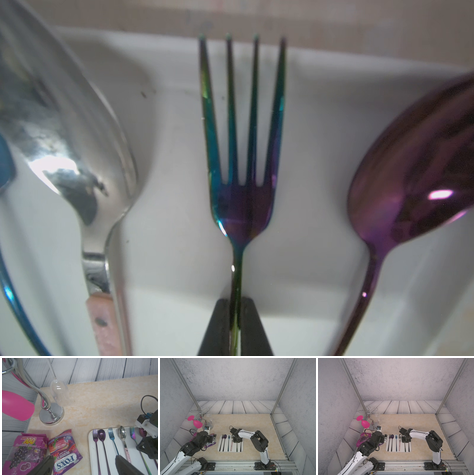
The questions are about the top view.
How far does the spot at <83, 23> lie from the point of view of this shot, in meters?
The distance from the camera to the spot at <83, 23> is 0.062m.
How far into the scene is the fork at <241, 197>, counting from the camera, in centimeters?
From where the picture was taken, the fork at <241, 197> is about 6.7cm away.
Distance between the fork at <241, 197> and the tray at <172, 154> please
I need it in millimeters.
The fork at <241, 197> and the tray at <172, 154> are 27mm apart.
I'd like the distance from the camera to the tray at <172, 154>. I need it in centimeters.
The tray at <172, 154> lies at roughly 6.9cm from the camera.
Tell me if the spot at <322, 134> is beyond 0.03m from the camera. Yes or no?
yes
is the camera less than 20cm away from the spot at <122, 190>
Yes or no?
yes
